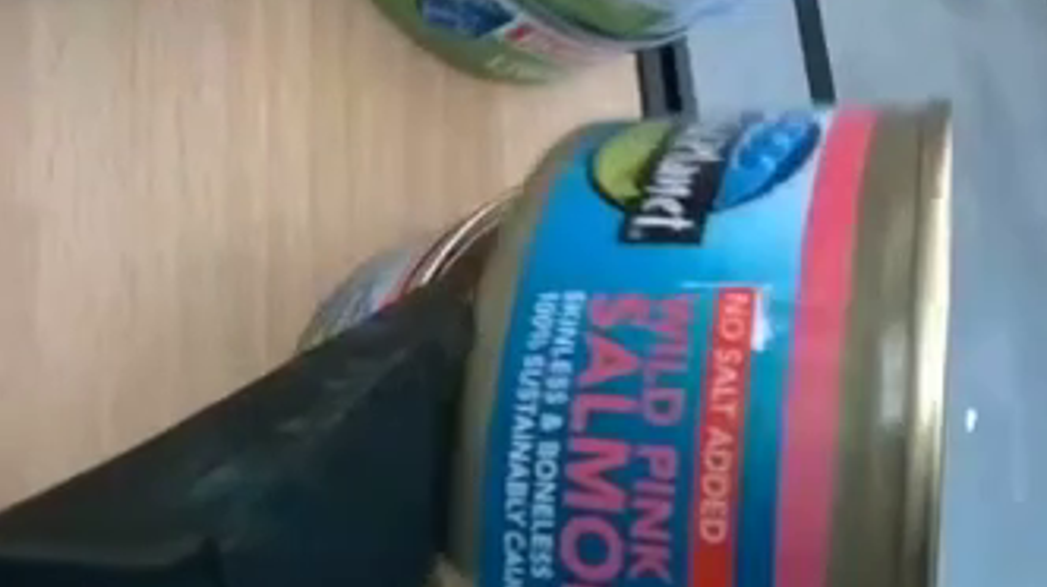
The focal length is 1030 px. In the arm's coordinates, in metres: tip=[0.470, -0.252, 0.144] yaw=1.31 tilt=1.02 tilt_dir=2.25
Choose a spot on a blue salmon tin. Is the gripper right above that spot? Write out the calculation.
Blue salmon tin: at (723, 421)
Going straight down, the gripper lands at: (341, 433)
Error right in the picture: about -0.019 m (measured in the arm's xy plane; from this camera angle, the point appears right of the landing spot)
Error up in the picture: about -0.012 m
Picture right, in the arm's axes = (cos(yaw), sin(yaw)) = (cos(1.31), sin(1.31)) = (0.258, 0.966)
Picture up, in the arm's axes = (-sin(yaw), cos(yaw)) = (-0.966, 0.258)
Move = error right * picture right + error up * picture up = -0.019 * (0.258, 0.966) + (-0.012) * (-0.966, 0.258) = (0.007, -0.021) m
Target = tip + move = (0.470, -0.252) + (0.007, -0.021) = (0.477, -0.273) m
Length of the move = sqrt(0.007^2 + (-0.021)^2) = 0.022 m
Lined up (within 0.02 m)? 0.022 >= 0.02, so no
